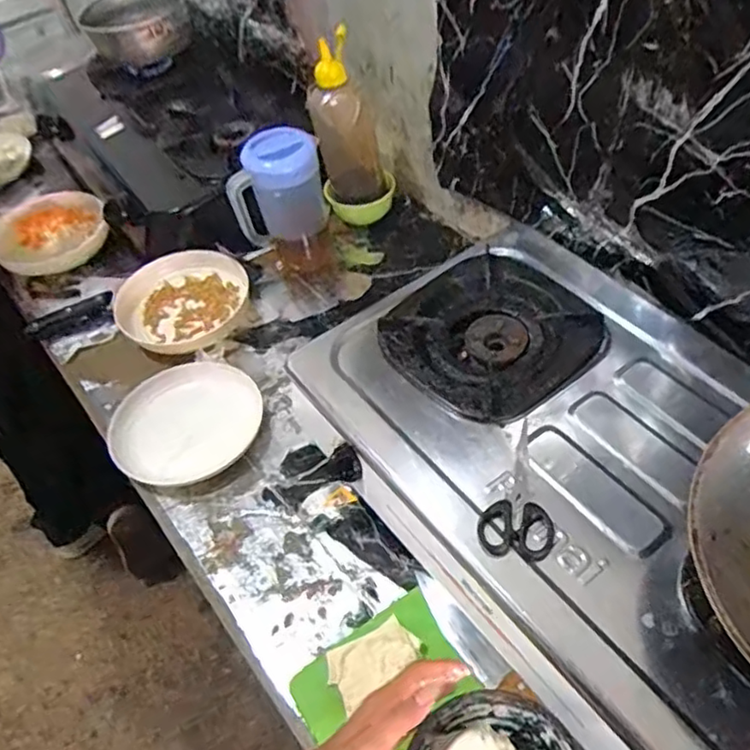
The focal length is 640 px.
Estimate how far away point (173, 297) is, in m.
0.891
